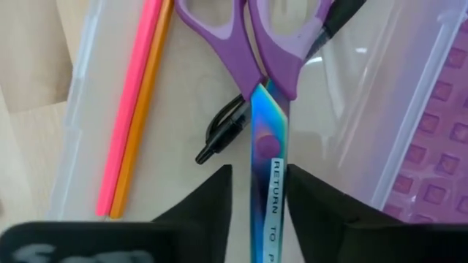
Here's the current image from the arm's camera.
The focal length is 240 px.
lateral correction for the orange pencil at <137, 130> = left
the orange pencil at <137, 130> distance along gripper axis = 1 inch
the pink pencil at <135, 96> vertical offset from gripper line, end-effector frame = up by 1 inch
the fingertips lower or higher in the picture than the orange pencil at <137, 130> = lower
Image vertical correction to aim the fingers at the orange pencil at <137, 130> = up
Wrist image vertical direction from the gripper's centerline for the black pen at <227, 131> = up
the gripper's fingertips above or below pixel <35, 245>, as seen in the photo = above
